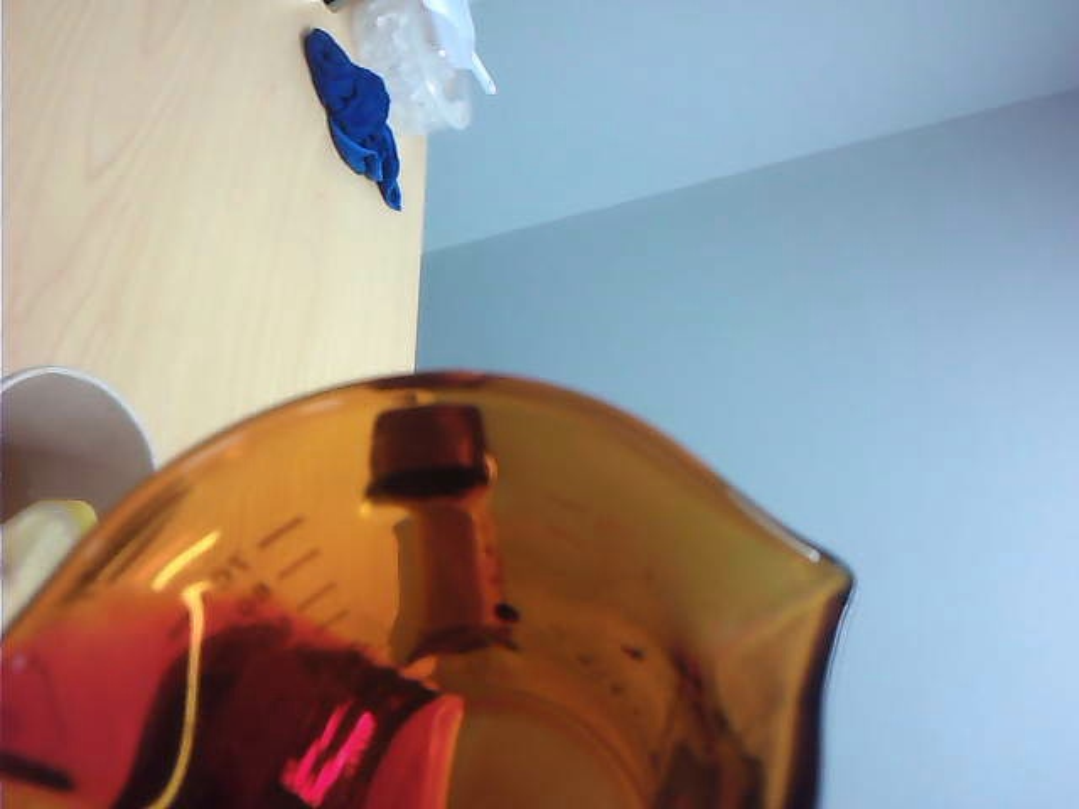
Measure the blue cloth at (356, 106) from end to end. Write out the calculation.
Physical span ≈ 16.2 cm
Opposite edges: (334, 40), (390, 206)
Span in the image = √((390 - 334)² + (206 - 40)²) = 175 px
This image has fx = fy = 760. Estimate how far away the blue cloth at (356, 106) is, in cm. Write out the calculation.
Depth = focal length × physical span / span in the image = 760 × 16.2 / 175 = 70.4 cm
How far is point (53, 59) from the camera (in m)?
0.40
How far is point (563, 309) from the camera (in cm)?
219.1
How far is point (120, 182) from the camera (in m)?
0.43
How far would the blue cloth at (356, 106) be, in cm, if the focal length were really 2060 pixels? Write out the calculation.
Depth = focal length × physical span / span in the image = 2060 × 16.2 / 175 = 190.7 cm
